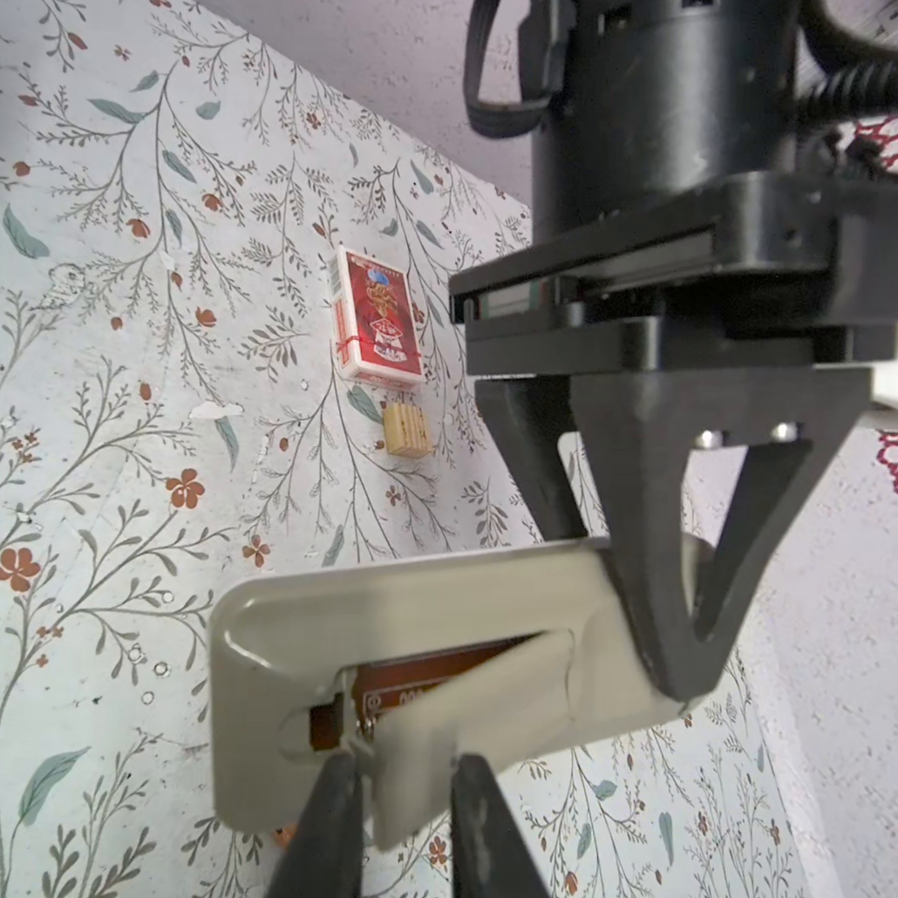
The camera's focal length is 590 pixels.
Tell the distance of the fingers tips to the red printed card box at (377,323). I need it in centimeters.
33.1 cm in a straight line.
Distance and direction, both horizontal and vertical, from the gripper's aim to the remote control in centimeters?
I'd say 0.2 cm to the left and 0.6 cm up.
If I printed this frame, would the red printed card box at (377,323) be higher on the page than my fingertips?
Yes.
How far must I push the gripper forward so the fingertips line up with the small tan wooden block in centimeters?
About 29.4 cm, forward only.
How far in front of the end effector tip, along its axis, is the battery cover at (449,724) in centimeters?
1.7 cm from the fingertips.
